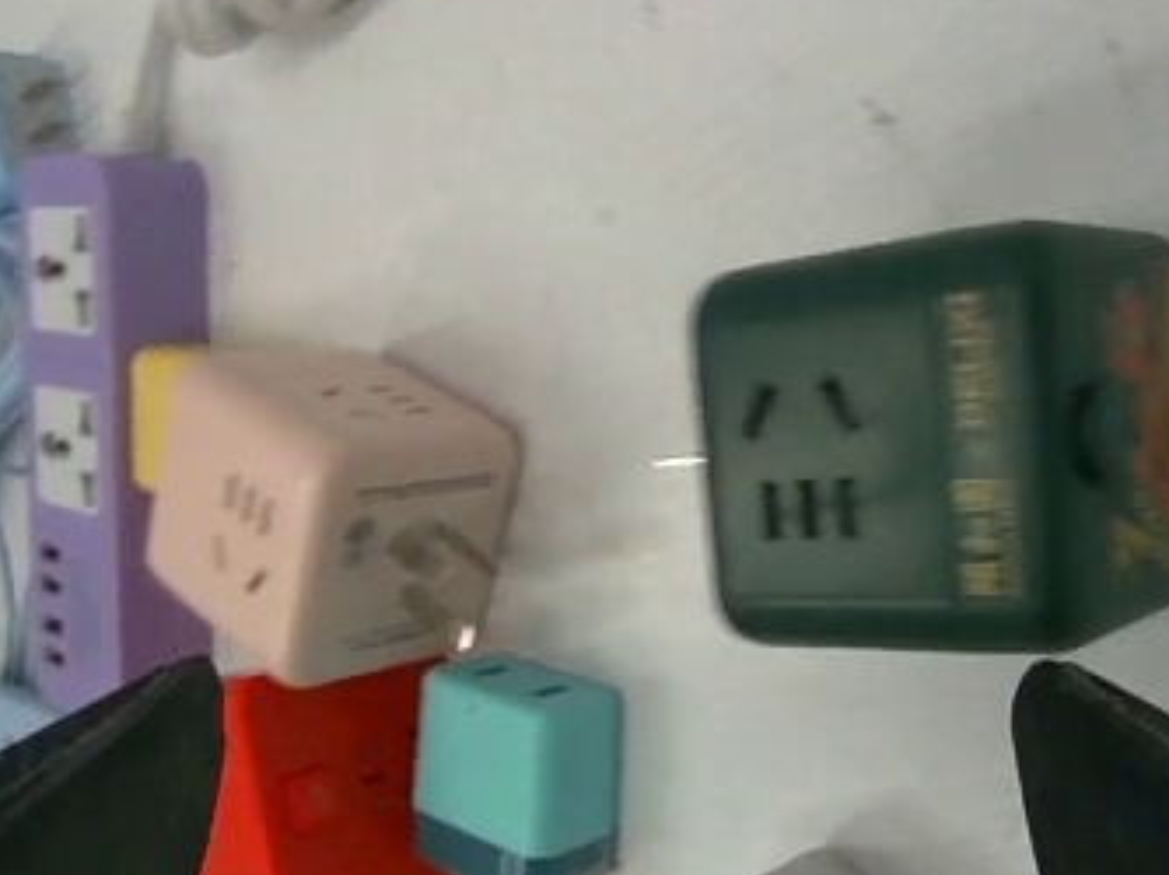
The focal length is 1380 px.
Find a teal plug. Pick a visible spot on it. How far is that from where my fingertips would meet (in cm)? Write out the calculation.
Where the fingertips would meet: at (616, 695), depth ≈ 14.9 cm
Teal plug: at (519, 782), depth ≈ 28.4 cm
Ahead = object depth - fingertip depth = 28.4 - 14.9 = 13.5 cm
Right of the fingertips ≈ -2.1 cm
Down from the fingertips ≈ 3.4 cm
Straight-line distance = sqrt(ahead^2 + right^2 + down^2) = sqrt(13.5^2 + (-2.1)^2 + 3.4^2) = 14.1 cm
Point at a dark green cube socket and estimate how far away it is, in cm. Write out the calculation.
Position in the image: (953, 439)
Opposite edges: (938, 234), (965, 653)
Apparent size = sqrt((965 - 938)^2 + (653 - 234)^2) = 420 px
Physical size ≈ 5.5 cm
Depth = focal length * physical size / apparent size = 1380 * 5.5 / 420 = 18.1 cm
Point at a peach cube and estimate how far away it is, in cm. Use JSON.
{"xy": [330, 512], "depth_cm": 27.1}
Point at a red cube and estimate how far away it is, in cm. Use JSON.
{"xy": [292, 806], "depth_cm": 29.3}
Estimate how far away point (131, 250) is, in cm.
36.2
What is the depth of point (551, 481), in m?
0.304
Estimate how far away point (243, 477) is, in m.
0.282
